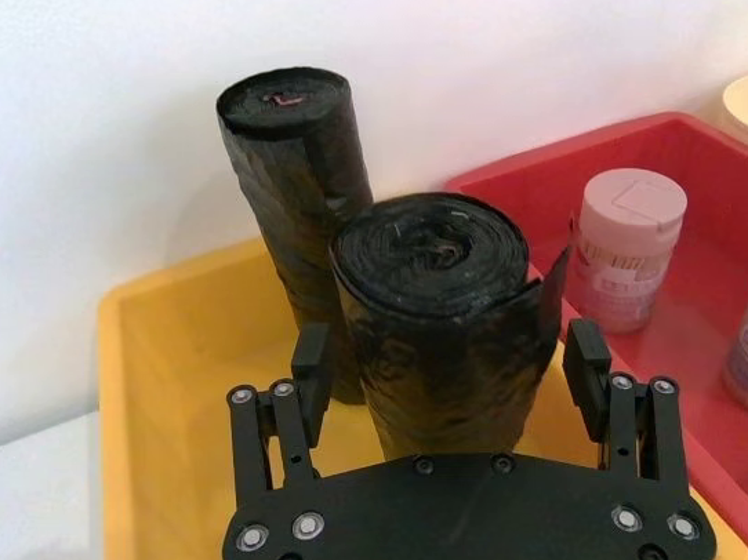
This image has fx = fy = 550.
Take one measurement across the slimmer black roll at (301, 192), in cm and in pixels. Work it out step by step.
True span ≈ 16.4 cm
Edge pixels: (276, 69), (345, 401)
Apparent span = √((345 - 276)² + (401 - 69)²) = 339 px
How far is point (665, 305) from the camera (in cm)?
33.4
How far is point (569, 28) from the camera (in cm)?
30.2
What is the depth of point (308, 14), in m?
0.233
